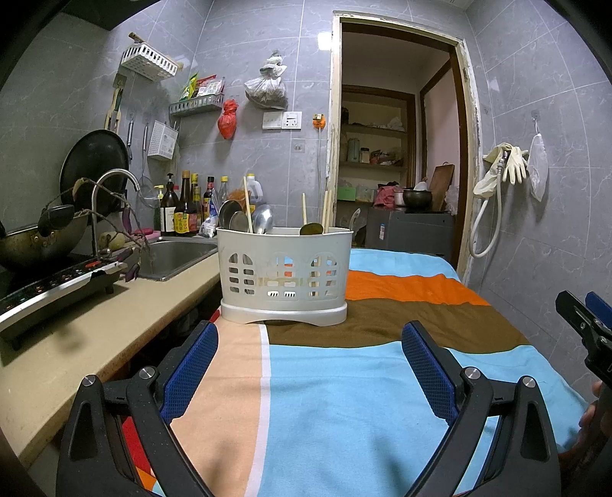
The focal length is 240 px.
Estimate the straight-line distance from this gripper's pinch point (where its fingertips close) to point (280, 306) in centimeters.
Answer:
18.7

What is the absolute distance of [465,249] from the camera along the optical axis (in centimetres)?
100.1

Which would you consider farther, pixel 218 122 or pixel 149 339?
pixel 218 122

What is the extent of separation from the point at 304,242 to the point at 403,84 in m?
2.505

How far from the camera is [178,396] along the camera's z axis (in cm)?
6.5

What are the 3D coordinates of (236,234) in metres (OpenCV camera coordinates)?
(-0.090, -0.030, 0.289)

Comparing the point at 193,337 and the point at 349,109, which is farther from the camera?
the point at 349,109

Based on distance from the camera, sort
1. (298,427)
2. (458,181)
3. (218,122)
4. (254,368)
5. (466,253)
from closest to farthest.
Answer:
(298,427)
(254,368)
(218,122)
(466,253)
(458,181)

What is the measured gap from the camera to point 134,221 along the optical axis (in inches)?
29.81

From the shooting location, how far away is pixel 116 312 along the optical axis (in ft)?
0.890

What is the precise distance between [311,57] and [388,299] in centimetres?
111.7

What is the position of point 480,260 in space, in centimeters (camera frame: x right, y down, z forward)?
(87.9, 1.4, 95.8)

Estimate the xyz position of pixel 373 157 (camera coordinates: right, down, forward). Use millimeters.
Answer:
(661, -1002, 2127)

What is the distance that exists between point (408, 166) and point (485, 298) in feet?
5.158

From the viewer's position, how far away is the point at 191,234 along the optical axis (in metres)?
0.872

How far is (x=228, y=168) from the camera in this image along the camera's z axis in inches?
38.62

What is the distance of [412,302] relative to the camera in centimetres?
38.9

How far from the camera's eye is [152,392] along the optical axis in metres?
0.057

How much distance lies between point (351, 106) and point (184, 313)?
8.072 feet

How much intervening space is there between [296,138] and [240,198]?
356 millimetres

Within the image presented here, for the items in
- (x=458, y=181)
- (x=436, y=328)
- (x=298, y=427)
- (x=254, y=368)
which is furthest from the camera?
(x=458, y=181)

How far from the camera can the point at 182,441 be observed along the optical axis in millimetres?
114

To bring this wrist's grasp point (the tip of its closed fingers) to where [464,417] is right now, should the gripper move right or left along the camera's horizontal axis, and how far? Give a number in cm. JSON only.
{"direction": "right", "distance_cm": 4.6}

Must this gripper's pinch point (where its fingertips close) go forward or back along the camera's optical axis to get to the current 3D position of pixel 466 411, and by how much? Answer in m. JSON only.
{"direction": "back", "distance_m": 0.083}

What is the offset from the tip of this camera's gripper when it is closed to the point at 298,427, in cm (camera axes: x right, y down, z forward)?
(-0.7, 9.3, 1.2)

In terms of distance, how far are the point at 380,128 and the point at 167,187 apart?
202.4 centimetres

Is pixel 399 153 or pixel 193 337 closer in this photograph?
pixel 193 337
